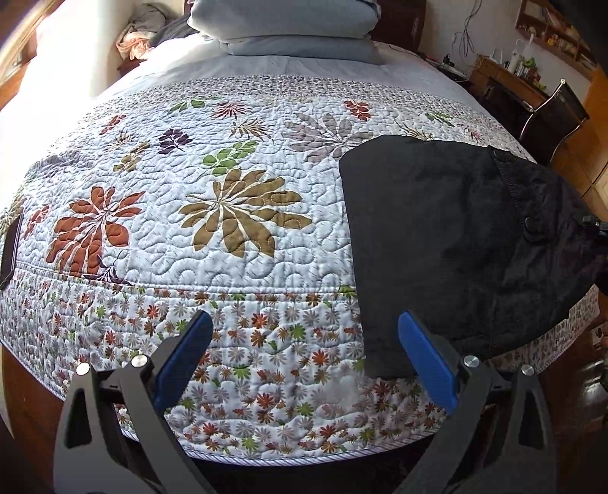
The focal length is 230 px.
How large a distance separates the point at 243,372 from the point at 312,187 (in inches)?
8.41

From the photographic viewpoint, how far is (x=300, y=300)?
19.4 centimetres

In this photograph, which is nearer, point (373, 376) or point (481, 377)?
point (481, 377)

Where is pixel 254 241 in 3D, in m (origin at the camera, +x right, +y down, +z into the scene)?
(-0.049, -0.009, 0.220)

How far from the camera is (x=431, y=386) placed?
72 millimetres

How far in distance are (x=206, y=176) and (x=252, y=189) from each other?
0.068 metres

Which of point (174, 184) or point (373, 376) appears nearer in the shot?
point (373, 376)

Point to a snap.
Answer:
(529,222)

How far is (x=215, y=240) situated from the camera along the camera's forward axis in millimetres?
214

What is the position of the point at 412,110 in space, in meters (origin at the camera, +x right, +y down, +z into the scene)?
(0.262, -0.344, 0.454)

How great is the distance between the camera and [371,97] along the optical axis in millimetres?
481

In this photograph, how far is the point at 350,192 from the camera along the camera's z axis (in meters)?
0.249

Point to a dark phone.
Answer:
[10, 244]

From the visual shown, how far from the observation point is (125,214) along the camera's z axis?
8.71 inches

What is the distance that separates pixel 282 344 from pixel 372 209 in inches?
5.87

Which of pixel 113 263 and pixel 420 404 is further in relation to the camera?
pixel 113 263

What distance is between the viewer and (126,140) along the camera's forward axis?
313 millimetres

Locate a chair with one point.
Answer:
[547,110]

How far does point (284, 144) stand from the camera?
32.8 centimetres

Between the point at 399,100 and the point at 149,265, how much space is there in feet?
2.107
